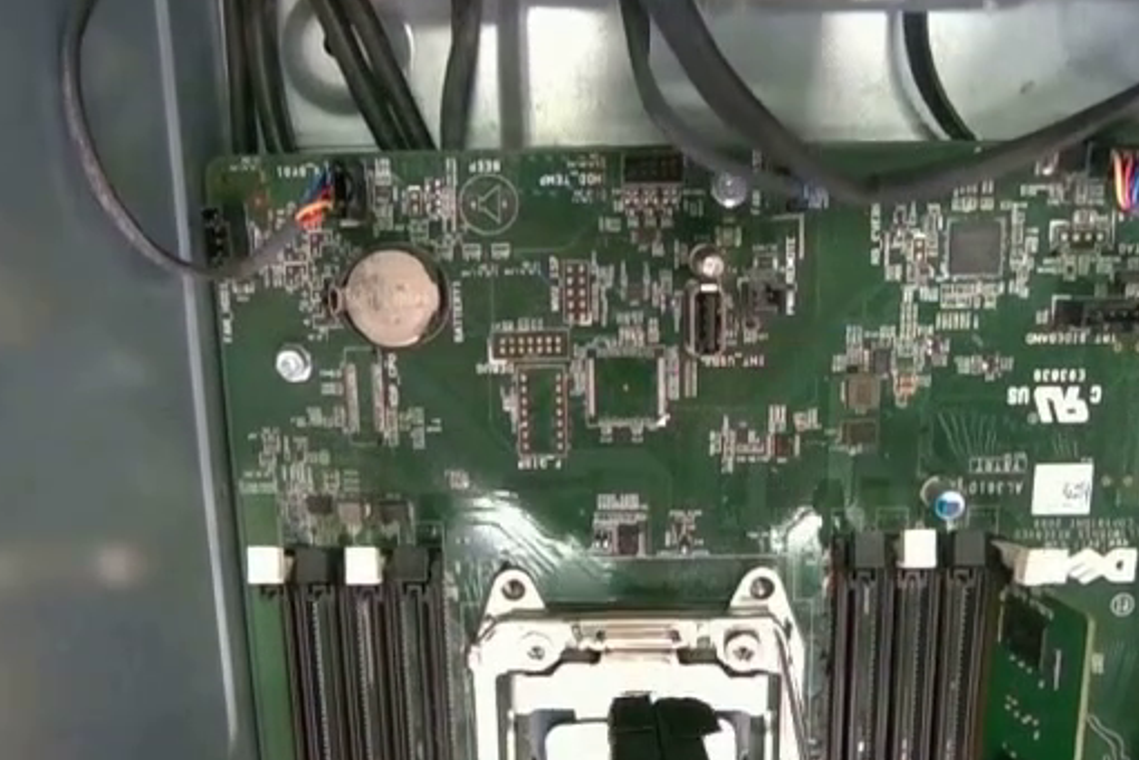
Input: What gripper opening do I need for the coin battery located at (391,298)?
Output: 20 mm
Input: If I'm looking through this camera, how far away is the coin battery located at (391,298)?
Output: 184 mm
